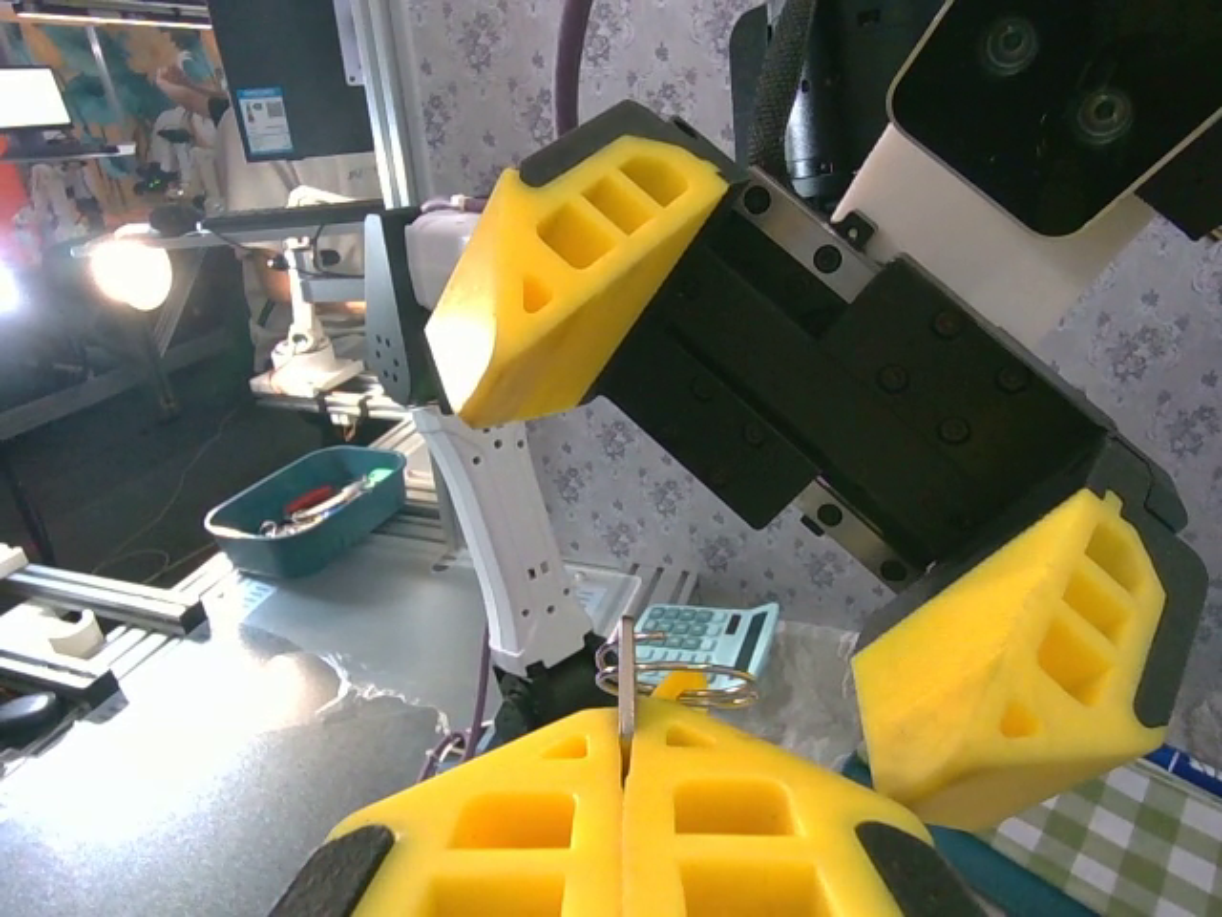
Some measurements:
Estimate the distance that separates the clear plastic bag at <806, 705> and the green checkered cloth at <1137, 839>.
0.251 metres
